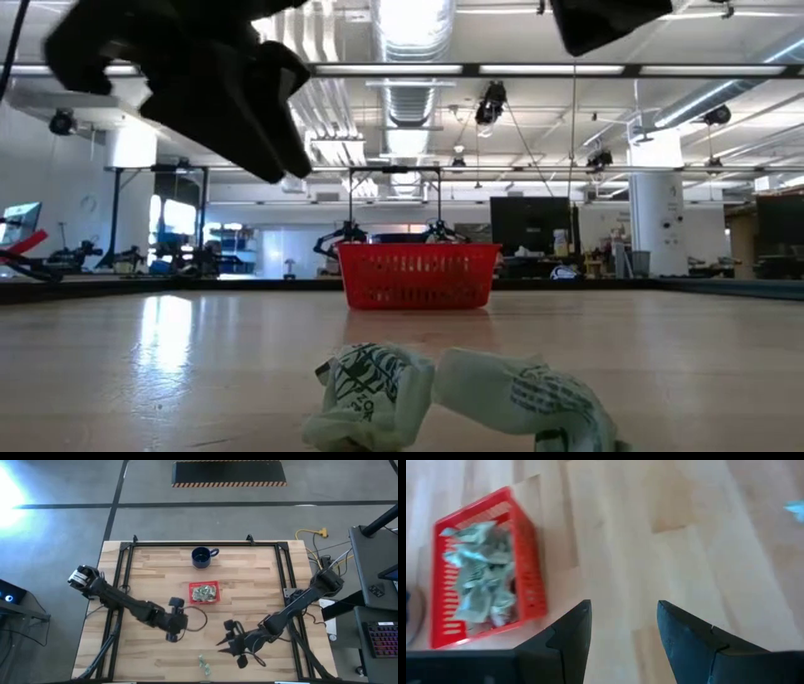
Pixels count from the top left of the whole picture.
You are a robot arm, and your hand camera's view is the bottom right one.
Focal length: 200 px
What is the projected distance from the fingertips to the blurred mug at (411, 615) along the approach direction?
Roughly 5.4 in
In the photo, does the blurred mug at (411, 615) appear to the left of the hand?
Yes
